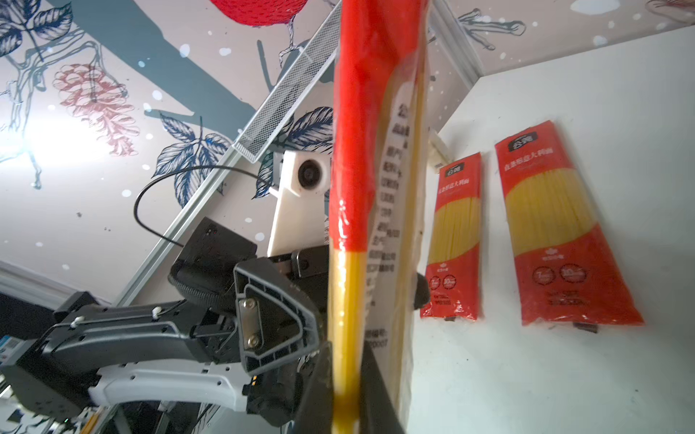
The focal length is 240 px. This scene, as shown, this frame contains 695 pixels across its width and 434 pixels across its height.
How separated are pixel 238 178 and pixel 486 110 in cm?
59.7

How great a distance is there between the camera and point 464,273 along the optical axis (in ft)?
1.142

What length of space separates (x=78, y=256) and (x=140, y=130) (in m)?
0.302

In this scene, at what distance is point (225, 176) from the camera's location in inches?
21.72

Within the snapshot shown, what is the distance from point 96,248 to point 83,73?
33.8 cm

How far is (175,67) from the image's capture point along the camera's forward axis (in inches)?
19.79

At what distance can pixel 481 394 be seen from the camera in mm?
276

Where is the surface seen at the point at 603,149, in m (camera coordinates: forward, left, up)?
(0.321, -0.340, 0.079)

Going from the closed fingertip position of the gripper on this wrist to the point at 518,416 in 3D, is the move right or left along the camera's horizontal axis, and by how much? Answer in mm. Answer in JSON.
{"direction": "right", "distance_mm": 174}

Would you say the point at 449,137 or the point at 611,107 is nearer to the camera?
the point at 611,107

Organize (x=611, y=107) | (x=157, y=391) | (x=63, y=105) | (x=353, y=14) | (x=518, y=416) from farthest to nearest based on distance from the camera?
(x=63, y=105) > (x=611, y=107) > (x=157, y=391) > (x=518, y=416) > (x=353, y=14)

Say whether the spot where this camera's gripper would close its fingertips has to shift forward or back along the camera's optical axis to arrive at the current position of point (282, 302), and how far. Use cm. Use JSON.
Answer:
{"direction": "forward", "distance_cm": 3.5}

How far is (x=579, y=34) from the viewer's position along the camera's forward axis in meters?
0.452

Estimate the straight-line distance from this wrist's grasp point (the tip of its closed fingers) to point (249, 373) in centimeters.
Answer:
8.9

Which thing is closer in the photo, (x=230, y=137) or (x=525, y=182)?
(x=525, y=182)

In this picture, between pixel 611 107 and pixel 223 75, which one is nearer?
pixel 611 107

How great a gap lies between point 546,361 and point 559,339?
0.025m

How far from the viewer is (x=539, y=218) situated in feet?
1.009

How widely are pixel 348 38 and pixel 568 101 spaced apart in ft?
1.683

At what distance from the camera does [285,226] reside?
19.4 cm

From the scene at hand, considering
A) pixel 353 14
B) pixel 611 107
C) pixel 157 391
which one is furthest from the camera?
pixel 611 107

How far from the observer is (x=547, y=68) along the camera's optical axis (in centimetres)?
47.7

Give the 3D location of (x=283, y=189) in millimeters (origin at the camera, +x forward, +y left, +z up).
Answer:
(186, 48, 17)

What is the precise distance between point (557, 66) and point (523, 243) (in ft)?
1.245

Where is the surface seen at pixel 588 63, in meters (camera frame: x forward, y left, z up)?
(0.414, -0.411, 0.240)

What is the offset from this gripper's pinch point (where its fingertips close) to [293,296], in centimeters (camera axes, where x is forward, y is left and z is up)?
(3.1, 2.6, 1.1)

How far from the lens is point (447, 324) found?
0.349m
